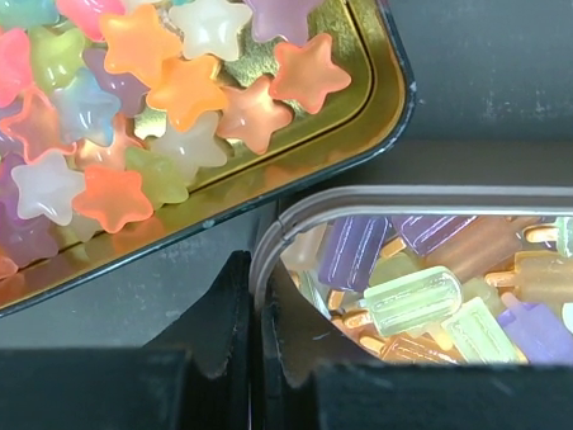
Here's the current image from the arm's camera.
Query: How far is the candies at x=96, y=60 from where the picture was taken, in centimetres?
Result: About 13 centimetres
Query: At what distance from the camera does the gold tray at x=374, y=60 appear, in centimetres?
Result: About 13 centimetres
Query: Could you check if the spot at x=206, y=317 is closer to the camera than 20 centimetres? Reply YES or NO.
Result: YES
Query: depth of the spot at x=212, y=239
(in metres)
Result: About 0.16 metres
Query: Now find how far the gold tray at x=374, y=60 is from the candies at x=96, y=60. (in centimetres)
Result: About 7 centimetres
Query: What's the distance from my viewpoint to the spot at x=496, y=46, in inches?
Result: About 5 inches
